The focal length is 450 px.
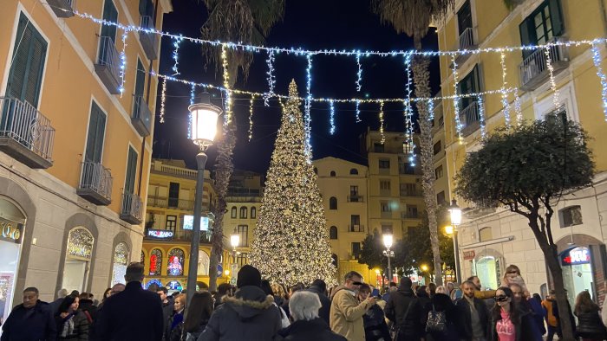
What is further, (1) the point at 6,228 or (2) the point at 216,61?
(2) the point at 216,61

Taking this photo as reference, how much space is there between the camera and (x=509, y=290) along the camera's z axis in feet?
20.3

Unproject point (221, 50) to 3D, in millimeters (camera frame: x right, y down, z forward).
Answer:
(-2910, -4265, 16141)

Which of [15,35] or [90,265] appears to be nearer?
[15,35]

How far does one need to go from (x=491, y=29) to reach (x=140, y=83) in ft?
45.1

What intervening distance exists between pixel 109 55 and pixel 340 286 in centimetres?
1021

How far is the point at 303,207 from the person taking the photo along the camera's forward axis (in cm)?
2691

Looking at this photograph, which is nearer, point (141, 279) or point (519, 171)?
point (141, 279)

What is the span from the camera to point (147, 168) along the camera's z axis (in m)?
19.3

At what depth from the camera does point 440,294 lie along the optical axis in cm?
694

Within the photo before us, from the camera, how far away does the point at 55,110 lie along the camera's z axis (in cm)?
1031

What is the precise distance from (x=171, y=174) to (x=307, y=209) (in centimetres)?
1907

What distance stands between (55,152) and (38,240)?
2013 millimetres

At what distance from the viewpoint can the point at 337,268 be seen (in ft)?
166

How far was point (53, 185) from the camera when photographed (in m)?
10.3

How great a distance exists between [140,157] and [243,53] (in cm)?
605

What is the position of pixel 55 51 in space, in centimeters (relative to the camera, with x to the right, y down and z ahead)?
(-557, -267, 1019)

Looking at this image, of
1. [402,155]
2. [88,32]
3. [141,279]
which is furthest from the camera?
[402,155]

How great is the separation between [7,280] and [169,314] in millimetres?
3741

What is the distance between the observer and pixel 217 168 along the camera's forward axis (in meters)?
17.1

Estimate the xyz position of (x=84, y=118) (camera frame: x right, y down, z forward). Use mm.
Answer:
(-5822, -1395, 12086)

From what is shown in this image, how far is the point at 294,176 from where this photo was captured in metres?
27.5

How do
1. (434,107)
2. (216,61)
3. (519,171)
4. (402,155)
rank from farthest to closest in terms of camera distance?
1. (402,155)
2. (434,107)
3. (216,61)
4. (519,171)
